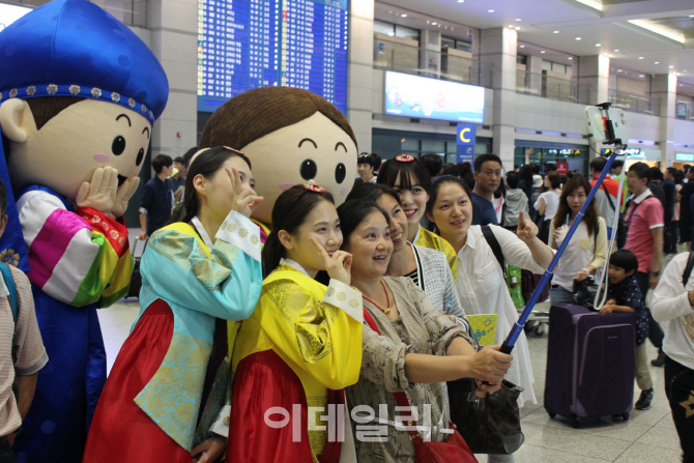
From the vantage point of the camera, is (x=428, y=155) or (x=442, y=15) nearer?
(x=428, y=155)

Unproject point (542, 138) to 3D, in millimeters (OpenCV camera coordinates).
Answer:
(6088, -2907, 19016)

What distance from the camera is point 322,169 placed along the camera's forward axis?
221 cm

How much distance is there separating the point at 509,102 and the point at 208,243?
16436 mm

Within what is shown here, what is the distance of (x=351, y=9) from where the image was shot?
1199cm

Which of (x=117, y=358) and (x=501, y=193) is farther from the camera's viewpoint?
(x=501, y=193)

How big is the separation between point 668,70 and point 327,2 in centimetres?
1824

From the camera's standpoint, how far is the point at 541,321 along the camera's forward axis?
562 cm

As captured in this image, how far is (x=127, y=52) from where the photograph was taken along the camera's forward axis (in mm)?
2146

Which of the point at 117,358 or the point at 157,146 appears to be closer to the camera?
the point at 117,358

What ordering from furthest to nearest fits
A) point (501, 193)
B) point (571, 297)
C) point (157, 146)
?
point (157, 146) → point (501, 193) → point (571, 297)

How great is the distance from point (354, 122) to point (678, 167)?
64.4ft

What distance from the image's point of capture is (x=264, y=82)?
10531 millimetres

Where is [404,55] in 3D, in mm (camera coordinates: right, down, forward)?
(1343, -4115, 14250)

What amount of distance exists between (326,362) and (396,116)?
43.2 feet

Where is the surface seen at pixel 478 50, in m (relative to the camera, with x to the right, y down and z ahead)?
(3.72, -5.15, 17.33)

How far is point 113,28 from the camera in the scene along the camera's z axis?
7.22ft

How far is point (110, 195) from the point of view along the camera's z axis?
214 cm

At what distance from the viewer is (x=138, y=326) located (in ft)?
5.60

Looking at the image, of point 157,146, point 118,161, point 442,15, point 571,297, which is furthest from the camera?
point 442,15

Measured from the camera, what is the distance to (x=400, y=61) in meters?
14.1

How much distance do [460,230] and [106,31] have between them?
157 centimetres

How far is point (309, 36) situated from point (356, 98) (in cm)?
186
